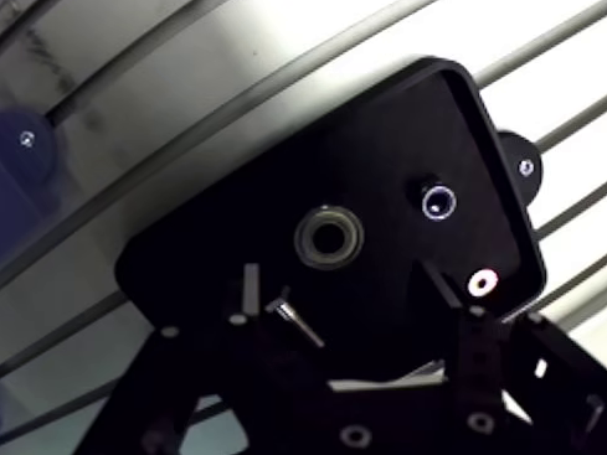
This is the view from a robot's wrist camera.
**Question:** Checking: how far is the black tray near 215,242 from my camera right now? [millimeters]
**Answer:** About 238 millimeters

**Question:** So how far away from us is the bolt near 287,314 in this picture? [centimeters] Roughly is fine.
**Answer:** About 25 centimeters

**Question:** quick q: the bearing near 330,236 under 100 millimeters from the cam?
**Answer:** Nope

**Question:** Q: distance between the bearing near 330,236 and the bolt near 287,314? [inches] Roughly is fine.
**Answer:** About 2 inches

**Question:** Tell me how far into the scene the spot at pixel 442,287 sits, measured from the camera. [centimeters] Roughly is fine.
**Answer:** About 15 centimeters

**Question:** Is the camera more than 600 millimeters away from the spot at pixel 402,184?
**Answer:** Nope

